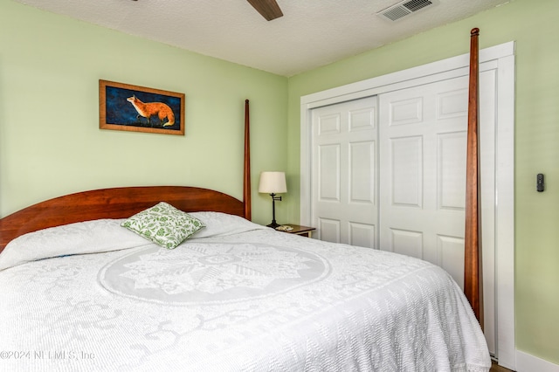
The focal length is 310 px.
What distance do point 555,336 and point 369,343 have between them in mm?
1685

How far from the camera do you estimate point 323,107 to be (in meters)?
3.42

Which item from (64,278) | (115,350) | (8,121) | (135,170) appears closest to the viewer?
(115,350)

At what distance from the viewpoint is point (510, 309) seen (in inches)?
83.4

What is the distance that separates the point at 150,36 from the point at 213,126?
3.02 feet

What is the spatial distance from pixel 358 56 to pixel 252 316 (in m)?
2.74

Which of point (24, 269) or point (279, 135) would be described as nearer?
point (24, 269)

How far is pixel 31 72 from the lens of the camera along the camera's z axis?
2172 millimetres

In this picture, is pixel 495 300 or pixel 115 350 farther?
pixel 495 300

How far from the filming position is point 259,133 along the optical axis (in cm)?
348

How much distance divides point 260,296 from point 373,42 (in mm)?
2468

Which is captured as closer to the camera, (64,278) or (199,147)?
(64,278)

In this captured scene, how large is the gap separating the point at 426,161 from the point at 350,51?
1252mm

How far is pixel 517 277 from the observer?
6.90ft

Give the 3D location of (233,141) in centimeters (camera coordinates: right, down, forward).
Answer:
(-47, -46, 326)

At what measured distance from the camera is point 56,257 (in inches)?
72.7

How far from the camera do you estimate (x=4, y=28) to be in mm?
2076

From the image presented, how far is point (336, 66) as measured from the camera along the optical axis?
3236 mm

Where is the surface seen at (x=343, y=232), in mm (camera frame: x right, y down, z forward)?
(665, 484, 3258)

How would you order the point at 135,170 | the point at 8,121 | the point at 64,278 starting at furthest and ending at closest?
the point at 135,170 > the point at 8,121 > the point at 64,278

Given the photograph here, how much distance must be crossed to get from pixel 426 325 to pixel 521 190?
1.29 m

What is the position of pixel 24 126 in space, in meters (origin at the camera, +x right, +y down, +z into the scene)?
(-1.74, -0.41, 2.15)

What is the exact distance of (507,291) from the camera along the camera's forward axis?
212cm
